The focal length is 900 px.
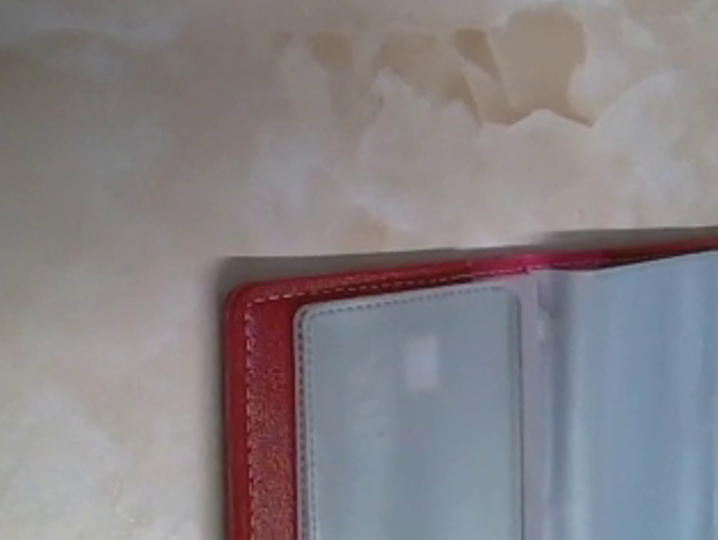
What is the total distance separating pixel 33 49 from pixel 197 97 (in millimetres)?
30

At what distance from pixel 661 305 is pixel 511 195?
0.052 m

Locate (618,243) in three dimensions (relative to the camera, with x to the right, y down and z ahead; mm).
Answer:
(63, -7, 228)

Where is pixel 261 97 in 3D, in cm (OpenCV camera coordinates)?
(-1.8, -3.2, 16.6)

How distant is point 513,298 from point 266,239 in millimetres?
59

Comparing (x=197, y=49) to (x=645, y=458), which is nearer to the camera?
(x=197, y=49)

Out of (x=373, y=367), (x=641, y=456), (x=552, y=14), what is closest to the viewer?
(x=373, y=367)

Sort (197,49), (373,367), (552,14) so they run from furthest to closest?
(552,14) → (373,367) → (197,49)

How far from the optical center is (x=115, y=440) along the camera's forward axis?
15.7cm

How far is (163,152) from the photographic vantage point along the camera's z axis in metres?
0.156

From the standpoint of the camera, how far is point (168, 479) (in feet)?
0.538

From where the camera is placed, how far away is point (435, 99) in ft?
0.622

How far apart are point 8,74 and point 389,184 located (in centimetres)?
7.9

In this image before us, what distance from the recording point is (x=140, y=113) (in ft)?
0.500

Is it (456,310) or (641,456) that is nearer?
(456,310)

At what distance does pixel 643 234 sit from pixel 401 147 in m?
0.079

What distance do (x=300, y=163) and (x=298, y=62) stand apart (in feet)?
0.063

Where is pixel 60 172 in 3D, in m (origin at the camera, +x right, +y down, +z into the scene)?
(-0.050, -0.016, 0.146)

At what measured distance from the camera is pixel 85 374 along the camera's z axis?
153 mm

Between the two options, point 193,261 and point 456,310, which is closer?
point 193,261

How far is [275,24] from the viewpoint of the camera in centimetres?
16.6

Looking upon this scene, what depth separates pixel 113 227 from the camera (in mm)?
152

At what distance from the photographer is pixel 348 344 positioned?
0.175 meters
